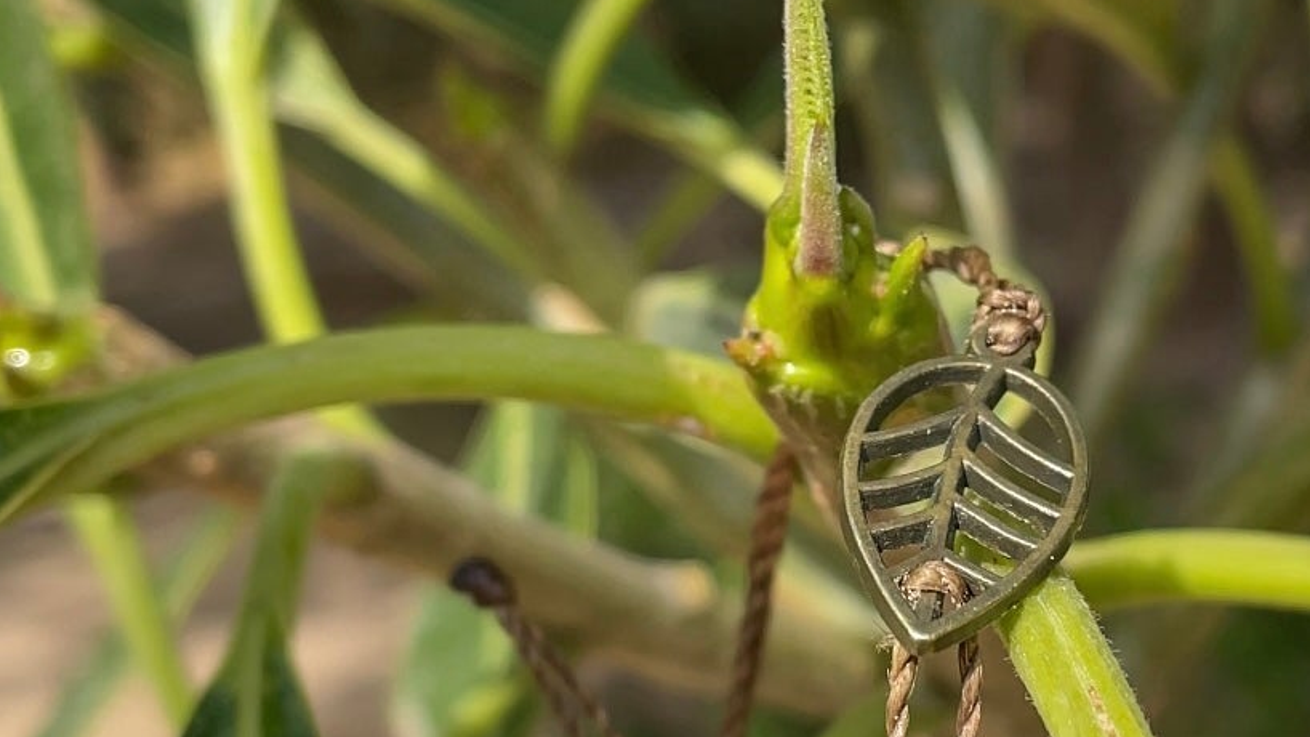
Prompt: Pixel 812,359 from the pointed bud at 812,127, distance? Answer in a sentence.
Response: The actual distance between pixel 812,359 and the pointed bud at 812,127 is close to 1.7 centimeters.

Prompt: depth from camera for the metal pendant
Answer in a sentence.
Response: The image puts the metal pendant at a depth of 13.2 centimeters.

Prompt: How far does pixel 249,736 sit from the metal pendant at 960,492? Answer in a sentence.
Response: The segment joining the metal pendant at 960,492 and pixel 249,736 has a length of 6.3 centimeters.

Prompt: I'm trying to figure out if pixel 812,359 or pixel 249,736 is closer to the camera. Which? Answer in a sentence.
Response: Weighing pixel 812,359 against pixel 249,736 for camera distance, the nearer is pixel 812,359.

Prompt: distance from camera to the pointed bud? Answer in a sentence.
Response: The estimated depth of the pointed bud from the camera is 12.5 centimeters.

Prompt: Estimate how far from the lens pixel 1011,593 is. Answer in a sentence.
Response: From the viewpoint of this photo, pixel 1011,593 is 13.0 centimeters away.

